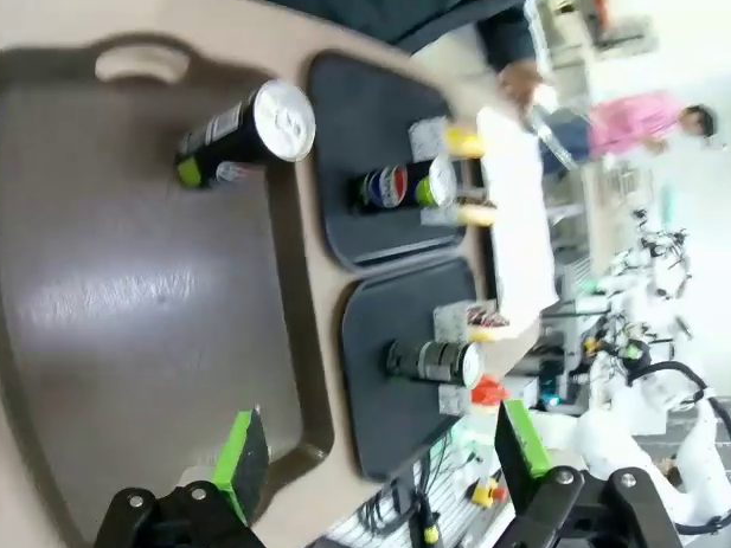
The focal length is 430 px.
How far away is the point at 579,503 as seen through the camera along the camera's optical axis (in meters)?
0.089

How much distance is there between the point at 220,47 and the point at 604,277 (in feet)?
9.058

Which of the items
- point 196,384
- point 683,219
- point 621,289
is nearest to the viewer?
point 196,384

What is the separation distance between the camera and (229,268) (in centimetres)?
36.2

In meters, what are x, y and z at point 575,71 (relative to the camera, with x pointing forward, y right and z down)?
(3.358, 1.950, -1.890)

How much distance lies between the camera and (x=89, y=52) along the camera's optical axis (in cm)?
24.0

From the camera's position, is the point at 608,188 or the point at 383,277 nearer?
the point at 383,277

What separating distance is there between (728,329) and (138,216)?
4.215 m

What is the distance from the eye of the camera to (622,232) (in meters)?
2.934

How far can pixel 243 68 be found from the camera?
0.352 m

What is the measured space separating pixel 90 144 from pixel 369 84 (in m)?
0.363

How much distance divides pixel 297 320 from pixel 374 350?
5.38 inches

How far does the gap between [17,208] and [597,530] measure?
0.348 metres

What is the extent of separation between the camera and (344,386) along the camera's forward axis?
47.5cm

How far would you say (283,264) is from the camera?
0.405 metres

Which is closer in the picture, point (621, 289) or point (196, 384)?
point (196, 384)

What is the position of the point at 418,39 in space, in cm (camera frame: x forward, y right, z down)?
(59.2, 8.2, -36.2)

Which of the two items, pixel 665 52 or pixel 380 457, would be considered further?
pixel 665 52

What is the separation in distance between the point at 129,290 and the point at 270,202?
6.31 inches

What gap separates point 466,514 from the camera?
1021 millimetres

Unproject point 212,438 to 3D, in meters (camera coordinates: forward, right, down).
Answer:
(0.338, -0.132, 0.142)

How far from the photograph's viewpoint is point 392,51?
574 mm

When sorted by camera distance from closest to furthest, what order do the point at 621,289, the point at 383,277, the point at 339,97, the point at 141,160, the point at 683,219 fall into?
the point at 141,160 → the point at 339,97 → the point at 383,277 → the point at 621,289 → the point at 683,219
